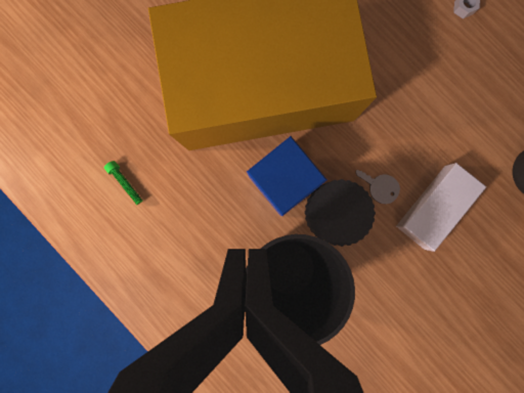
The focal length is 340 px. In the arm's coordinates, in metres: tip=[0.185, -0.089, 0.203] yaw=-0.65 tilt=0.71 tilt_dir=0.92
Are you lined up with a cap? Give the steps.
Cap: at (340, 212)
Where the gripper would land, going straight down: (260, 231)
Gap right in the image ≈ 0.072 m
Gap up in the image ≈ 0.019 m
Image right, in the arm's axes = (cos(yaw), sin(yaw)) = (cos(-0.65), sin(-0.65)) = (0.796, -0.605)
Image up, in the arm's axes = (-sin(yaw), cos(yaw)) = (0.605, 0.796)
Move = gap right × image right + gap up × image up = 0.072 × (0.796, -0.605) + 0.019 × (0.605, 0.796) = (0.069, -0.028) m
New position = tip + move = (0.185, -0.089) + (0.069, -0.028) = (0.254, -0.117) m
Distance to move = √(0.069² + (-0.028)²) = 0.074 m
Lined up (within 0.02 m)? 0.074 ≥ 0.02, so no
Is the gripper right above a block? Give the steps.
Block: at (286, 176)
Where the gripper would land, going straight down: (260, 231)
Gap right in the image ≈ 0.022 m
Gap up in the image ≈ 0.048 m
Image right, in the arm's axes = (cos(yaw), sin(yaw)) = (cos(-0.65), sin(-0.65)) = (0.796, -0.605)
Image up, in the arm's axes = (-sin(yaw), cos(yaw)) = (0.605, 0.796)
Move = gap right × image right + gap up × image up = 0.022 × (0.796, -0.605) + 0.048 × (0.605, 0.796) = (0.047, 0.025) m
New position = tip + move = (0.185, -0.089) + (0.047, 0.025) = (0.232, -0.064) m
Distance to move = √(0.047² + 0.025²) = 0.053 m
Lined up (within 0.02 m)? 0.053 ≥ 0.02, so no
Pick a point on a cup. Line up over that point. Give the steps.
Cup: at (310, 285)
Where the gripper would land, going straight down: (260, 231)
Gap right in the image ≈ 0.048 m
Gap up in the image ≈ -0.049 m
Image right, in the arm's axes = (cos(yaw), sin(yaw)) = (cos(-0.65), sin(-0.65)) = (0.796, -0.605)
Image up, in the arm's axes = (-sin(yaw), cos(yaw)) = (0.605, 0.796)
Move = gap right × image right + gap up × image up = 0.048 × (0.796, -0.605) + (-0.049) × (0.605, 0.796) = (0.009, -0.068) m
New position = tip + move = (0.185, -0.089) + (0.009, -0.068) = (0.194, -0.157) m
Distance to move = √(0.009² + (-0.068)²) = 0.069 m
Already lined up (within 0.02 m)? 0.069 ≥ 0.02, so no
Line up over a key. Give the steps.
Key: at (381, 187)
Where the gripper would land, going straight down: (260, 231)
Gap right in the image ≈ 0.117 m
Gap up in the image ≈ 0.043 m
Image right, in the arm's axes = (cos(yaw), sin(yaw)) = (cos(-0.65), sin(-0.65)) = (0.796, -0.605)
Image up, in the arm's axes = (-sin(yaw), cos(yaw)) = (0.605, 0.796)
Move = gap right × image right + gap up × image up = 0.117 × (0.796, -0.605) + 0.043 × (0.605, 0.796) = (0.119, -0.037) m
New position = tip + move = (0.185, -0.089) + (0.119, -0.037) = (0.304, -0.126) m
Distance to move = √(0.119² + (-0.037)²) = 0.125 m
Already lined up (within 0.02 m)? 0.125 ≥ 0.02, so no
